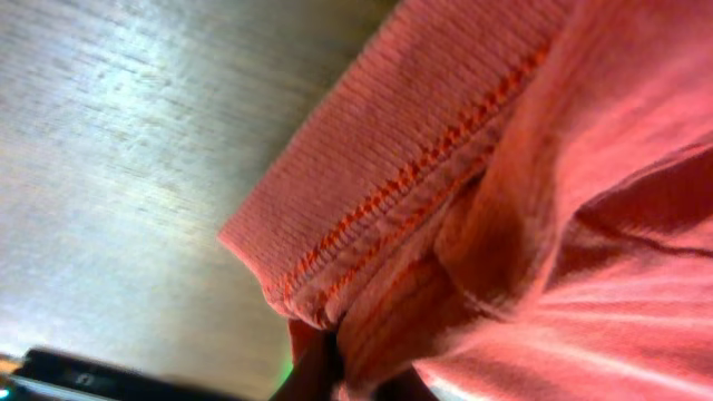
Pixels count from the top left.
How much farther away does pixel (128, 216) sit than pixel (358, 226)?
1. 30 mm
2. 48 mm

1.

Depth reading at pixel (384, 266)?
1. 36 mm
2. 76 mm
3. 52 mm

2.

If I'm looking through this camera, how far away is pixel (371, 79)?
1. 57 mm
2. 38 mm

1.

